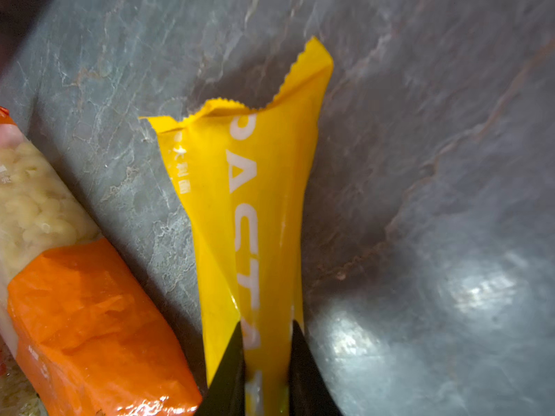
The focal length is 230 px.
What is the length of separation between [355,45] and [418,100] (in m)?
0.03

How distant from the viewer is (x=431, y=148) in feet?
0.31

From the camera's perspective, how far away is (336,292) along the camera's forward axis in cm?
11.1

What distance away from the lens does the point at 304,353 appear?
0.251 feet

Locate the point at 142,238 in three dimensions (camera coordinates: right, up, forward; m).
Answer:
(-0.095, -0.020, 0.160)

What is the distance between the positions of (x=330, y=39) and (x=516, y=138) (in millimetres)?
77

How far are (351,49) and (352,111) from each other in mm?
24

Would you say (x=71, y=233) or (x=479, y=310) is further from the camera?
(x=71, y=233)

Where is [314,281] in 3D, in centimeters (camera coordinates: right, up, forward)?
(1.7, -3.3, 11.4)

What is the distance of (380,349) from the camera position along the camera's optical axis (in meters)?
0.11

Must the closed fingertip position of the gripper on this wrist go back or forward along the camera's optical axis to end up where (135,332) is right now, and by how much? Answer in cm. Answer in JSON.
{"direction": "forward", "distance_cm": 4.5}

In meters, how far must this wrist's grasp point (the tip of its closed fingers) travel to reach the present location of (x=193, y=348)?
0.09

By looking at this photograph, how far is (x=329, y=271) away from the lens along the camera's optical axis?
0.365 ft

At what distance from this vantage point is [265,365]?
2.92 inches

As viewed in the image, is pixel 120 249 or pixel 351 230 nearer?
pixel 351 230

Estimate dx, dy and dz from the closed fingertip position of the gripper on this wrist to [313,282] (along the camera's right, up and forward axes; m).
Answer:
(0.024, 0.015, 0.019)

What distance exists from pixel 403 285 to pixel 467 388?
0.04m

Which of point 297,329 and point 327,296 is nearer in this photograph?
point 297,329

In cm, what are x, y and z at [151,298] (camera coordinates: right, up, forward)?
(-9.1, -6.1, 16.4)

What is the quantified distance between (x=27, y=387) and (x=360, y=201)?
1.243ft

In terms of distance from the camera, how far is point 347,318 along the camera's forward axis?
0.11 m

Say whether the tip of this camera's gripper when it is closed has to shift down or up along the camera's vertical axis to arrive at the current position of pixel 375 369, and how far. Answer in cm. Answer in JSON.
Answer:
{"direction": "down", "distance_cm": 1.9}

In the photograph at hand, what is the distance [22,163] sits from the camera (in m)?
0.15

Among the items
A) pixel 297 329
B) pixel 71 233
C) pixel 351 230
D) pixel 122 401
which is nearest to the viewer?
pixel 297 329

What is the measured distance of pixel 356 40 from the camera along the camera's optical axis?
9.8 centimetres

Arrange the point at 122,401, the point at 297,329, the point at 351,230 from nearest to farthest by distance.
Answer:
the point at 297,329, the point at 351,230, the point at 122,401

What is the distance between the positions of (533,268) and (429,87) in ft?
0.23
